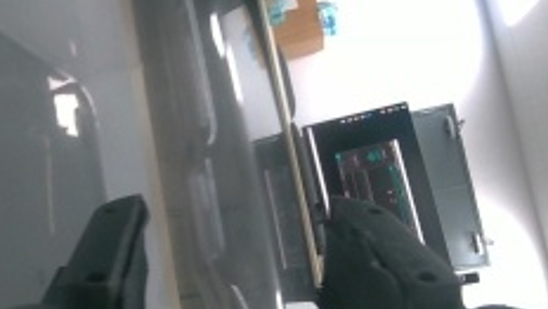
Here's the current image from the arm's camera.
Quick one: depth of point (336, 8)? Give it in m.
4.32
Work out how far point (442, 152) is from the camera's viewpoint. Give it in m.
4.15
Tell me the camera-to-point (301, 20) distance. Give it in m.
4.18
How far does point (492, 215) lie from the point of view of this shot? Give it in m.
4.08
